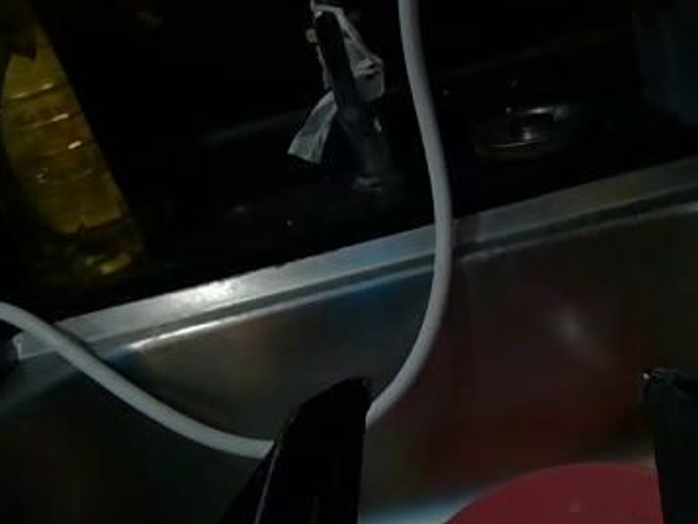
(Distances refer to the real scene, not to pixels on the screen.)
The vector from pixel (x=253, y=233) to pixel (x=163, y=349) has a length of 9.2 cm.
A string stretched from pixel (x=32, y=4) to pixel (x=491, y=515) would measure 43.9 cm.
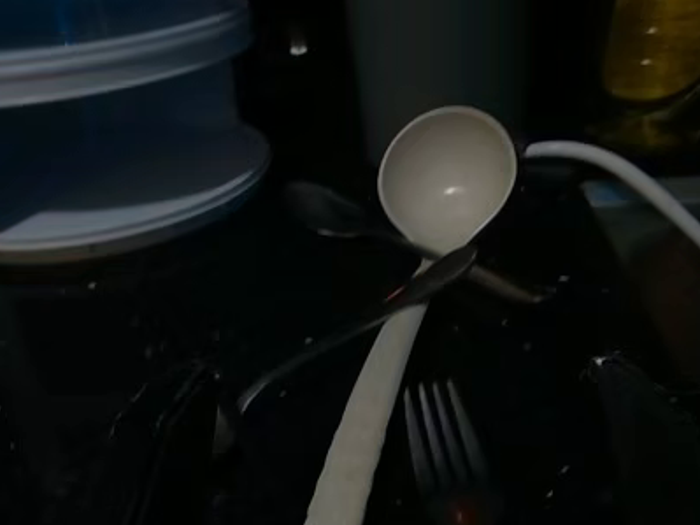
The vector from the metal fork located at (x=457, y=460) to pixel (x=188, y=294) has a length of 18.3 cm.
A string stretched from pixel (x=55, y=459) to the white ladle located at (x=448, y=183) would measure 22.8 cm.
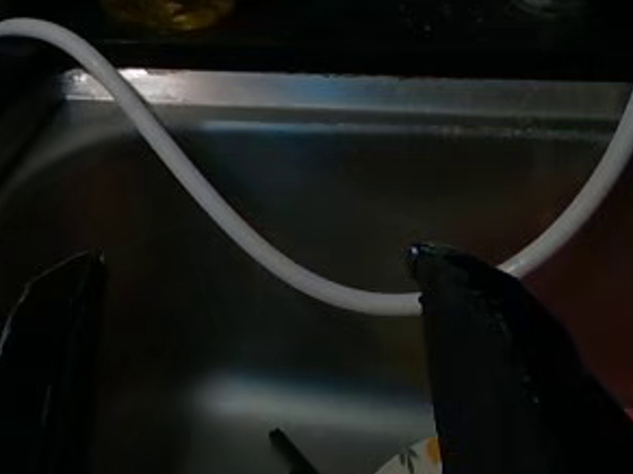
The vector from pixel (x=250, y=301) to pixel (x=27, y=107) has a length of 16.6 cm.
A string stretched from pixel (x=285, y=453) to pixel (x=120, y=57) would measure 24.0 cm.
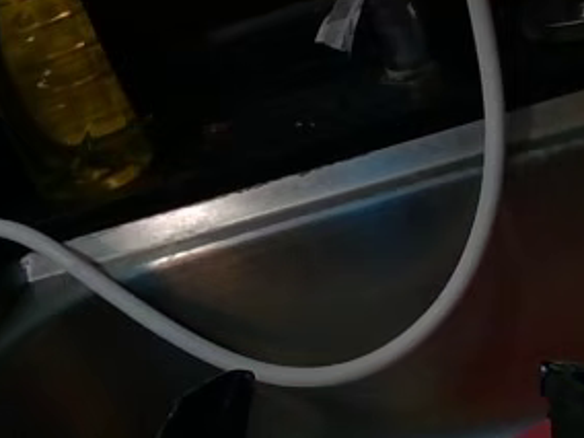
The vector from pixel (x=482, y=33) to pixel (x=439, y=288) has a length of 13.9 cm.
A string stretched from pixel (x=321, y=280) to pixel (x=128, y=95) would measure 16.1 cm.
